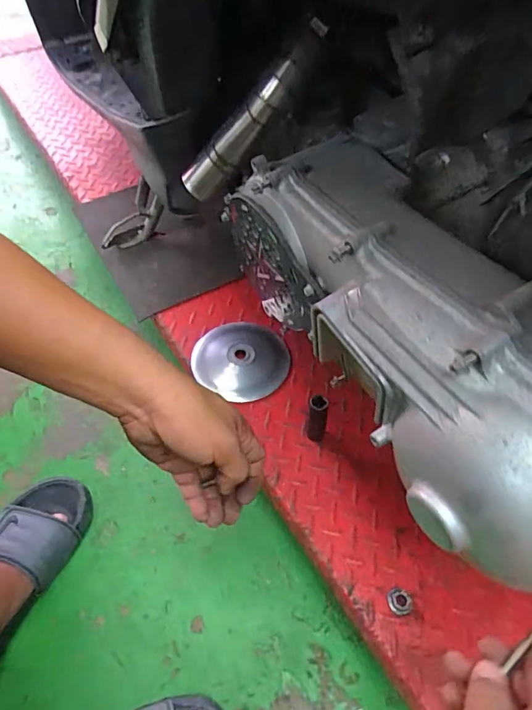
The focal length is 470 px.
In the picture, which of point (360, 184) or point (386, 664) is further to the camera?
point (386, 664)

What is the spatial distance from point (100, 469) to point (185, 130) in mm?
499

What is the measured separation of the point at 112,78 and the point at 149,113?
0.420 metres

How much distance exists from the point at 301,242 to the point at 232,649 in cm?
49.9

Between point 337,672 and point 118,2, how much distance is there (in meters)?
0.729

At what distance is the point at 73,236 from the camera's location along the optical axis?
1.072 metres

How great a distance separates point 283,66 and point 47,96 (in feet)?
3.468

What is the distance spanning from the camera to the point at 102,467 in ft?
2.385

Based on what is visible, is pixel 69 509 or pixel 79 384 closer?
pixel 79 384

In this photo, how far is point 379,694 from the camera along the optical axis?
0.560m

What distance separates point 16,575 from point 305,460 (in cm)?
38.0

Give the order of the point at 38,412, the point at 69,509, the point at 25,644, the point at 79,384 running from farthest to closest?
the point at 38,412 → the point at 69,509 → the point at 25,644 → the point at 79,384

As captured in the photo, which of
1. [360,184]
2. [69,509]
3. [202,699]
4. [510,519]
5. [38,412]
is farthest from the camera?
[38,412]

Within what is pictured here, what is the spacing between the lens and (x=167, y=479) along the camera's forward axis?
28.56 inches

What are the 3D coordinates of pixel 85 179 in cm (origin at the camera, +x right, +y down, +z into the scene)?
(-35.9, -34.8, 94.0)

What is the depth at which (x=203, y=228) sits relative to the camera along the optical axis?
2.703ft

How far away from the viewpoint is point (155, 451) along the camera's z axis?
385mm

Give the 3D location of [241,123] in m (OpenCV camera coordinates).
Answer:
(-0.024, -0.225, 0.458)

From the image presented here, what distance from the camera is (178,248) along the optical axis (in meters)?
0.805

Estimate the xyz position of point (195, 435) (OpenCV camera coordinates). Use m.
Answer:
(-0.053, 0.060, 0.353)

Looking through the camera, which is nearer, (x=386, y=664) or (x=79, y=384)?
(x=79, y=384)

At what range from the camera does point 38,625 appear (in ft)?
1.959

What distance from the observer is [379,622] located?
0.478 metres
